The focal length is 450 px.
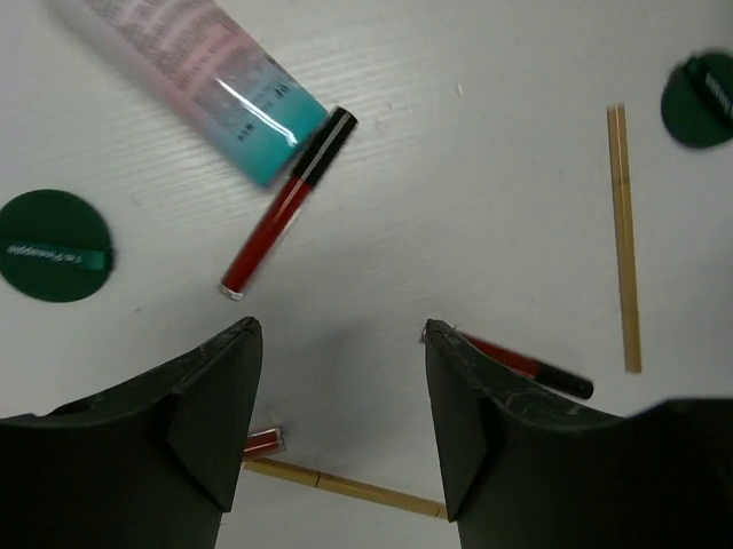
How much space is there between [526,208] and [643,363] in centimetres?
12.4

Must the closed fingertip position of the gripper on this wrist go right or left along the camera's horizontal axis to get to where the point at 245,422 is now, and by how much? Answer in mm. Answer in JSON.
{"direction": "left", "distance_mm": 27}

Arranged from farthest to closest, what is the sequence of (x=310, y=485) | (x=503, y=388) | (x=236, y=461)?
1. (x=310, y=485)
2. (x=236, y=461)
3. (x=503, y=388)

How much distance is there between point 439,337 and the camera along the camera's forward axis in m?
0.123

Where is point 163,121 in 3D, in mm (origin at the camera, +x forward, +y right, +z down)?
(207, -90, -73)

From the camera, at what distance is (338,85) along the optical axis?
21.6 centimetres

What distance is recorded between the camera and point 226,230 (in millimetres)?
219

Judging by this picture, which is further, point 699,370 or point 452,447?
point 699,370

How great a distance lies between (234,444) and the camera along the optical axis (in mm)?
118

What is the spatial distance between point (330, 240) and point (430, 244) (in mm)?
52

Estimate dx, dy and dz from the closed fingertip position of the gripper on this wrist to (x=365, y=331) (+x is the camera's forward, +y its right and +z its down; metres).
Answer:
(0.089, 0.010, 0.011)

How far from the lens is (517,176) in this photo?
0.780ft

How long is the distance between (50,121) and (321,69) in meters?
0.125

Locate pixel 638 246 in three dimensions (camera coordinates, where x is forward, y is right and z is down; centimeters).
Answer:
(25.6, 16.1, -1.9)

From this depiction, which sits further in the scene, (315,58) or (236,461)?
(315,58)

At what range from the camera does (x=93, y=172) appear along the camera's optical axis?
0.674 ft

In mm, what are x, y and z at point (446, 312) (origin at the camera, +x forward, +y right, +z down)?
(244, 48, 18)

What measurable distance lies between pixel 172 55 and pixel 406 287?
5.82 inches

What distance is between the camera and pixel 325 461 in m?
0.247

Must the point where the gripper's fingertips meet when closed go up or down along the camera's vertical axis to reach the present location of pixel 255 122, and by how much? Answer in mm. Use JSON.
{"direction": "up", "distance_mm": 77}

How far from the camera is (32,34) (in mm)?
193

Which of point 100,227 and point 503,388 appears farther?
point 100,227

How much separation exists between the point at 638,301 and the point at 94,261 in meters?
0.291

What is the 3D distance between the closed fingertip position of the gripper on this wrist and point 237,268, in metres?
0.087

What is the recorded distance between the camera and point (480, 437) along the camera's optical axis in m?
0.080

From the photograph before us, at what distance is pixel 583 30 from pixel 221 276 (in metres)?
0.224

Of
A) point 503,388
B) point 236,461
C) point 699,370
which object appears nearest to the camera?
point 503,388
